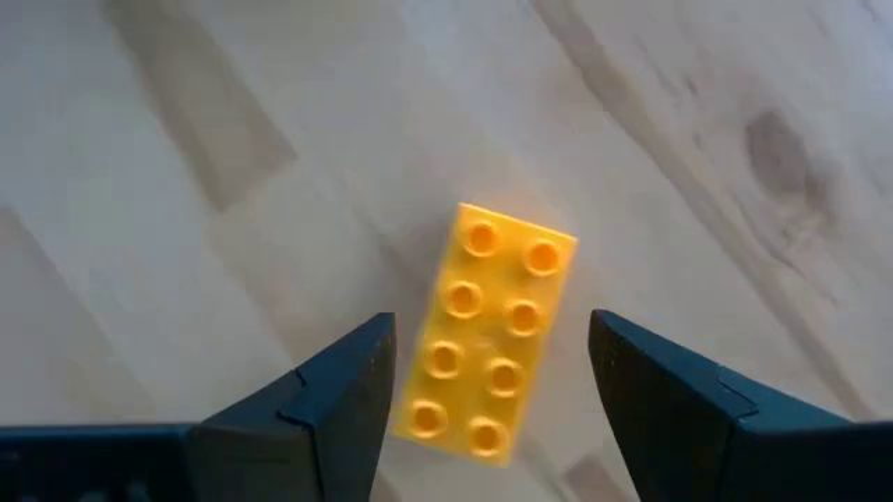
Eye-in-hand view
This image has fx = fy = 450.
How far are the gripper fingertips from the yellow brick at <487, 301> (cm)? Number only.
0.7
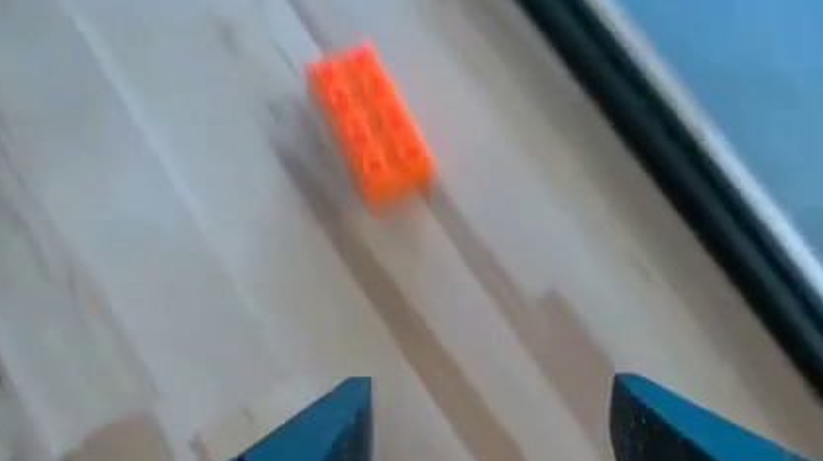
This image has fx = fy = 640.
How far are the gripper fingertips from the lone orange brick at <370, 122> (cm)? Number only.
18.5
